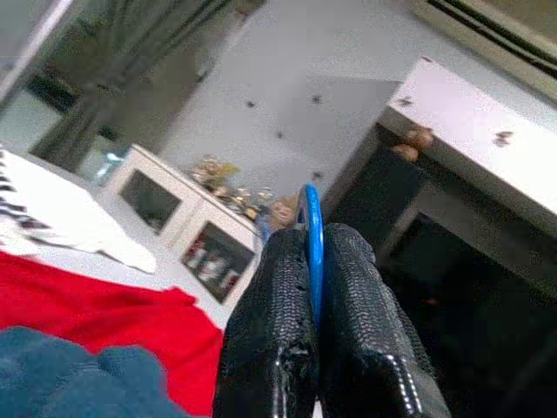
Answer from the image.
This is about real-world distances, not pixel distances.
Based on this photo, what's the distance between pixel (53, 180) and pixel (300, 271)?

37.0 in.

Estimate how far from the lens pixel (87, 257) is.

26.1 in.

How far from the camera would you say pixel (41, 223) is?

23.2 in.

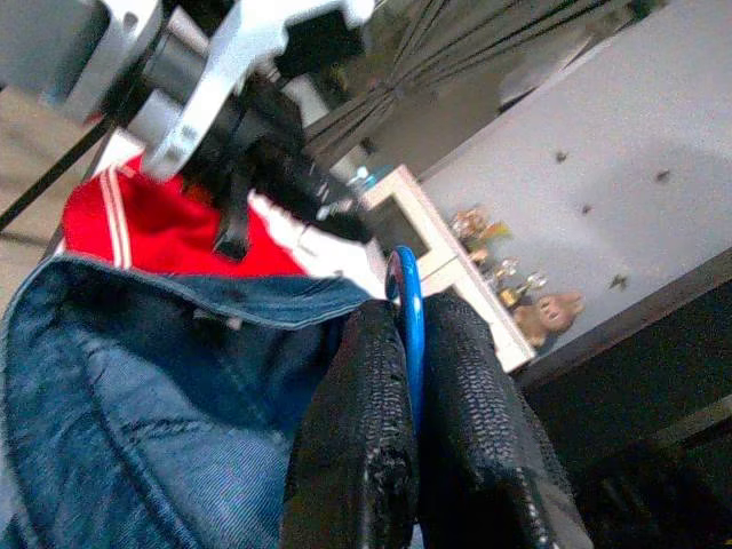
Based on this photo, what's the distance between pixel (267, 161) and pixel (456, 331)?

6.4 in.

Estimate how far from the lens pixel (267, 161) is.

8.4 in.

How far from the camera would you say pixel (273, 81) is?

9.0 in.

